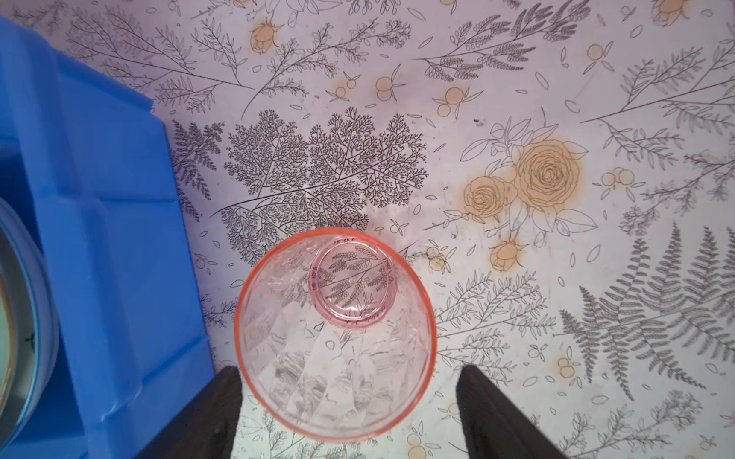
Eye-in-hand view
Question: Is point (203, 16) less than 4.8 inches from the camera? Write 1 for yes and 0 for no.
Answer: 0

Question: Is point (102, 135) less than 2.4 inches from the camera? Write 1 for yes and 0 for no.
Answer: 0

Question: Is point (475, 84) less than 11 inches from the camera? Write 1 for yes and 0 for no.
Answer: 1

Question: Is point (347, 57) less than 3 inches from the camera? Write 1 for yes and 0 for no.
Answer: 0

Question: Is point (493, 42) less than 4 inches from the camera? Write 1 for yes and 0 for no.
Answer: 0

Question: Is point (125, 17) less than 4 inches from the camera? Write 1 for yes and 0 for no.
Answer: 0

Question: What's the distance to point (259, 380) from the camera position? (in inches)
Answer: It's 4.8 inches away.

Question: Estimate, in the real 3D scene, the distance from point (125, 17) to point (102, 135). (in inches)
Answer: roughly 4.9 inches

